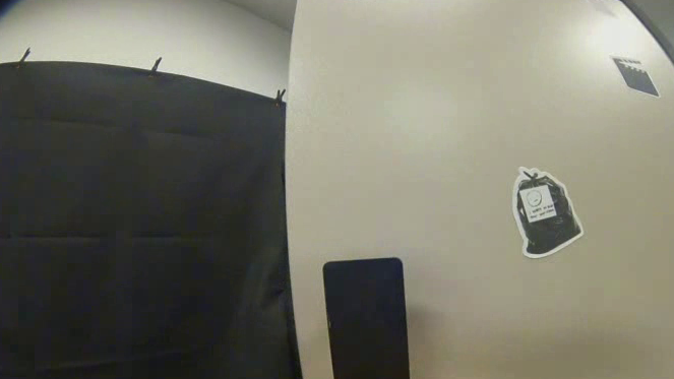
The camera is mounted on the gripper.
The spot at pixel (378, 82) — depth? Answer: 220 mm
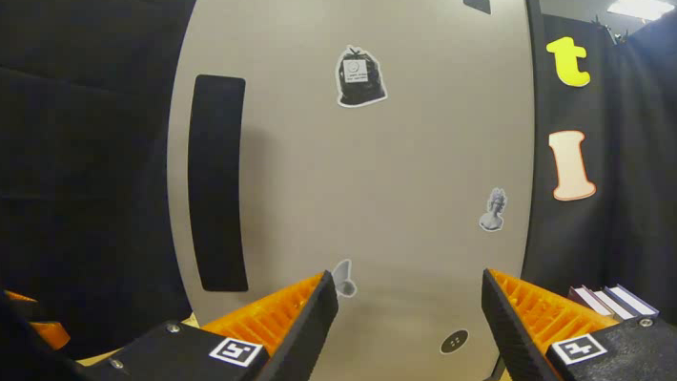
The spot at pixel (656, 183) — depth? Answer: 631 mm
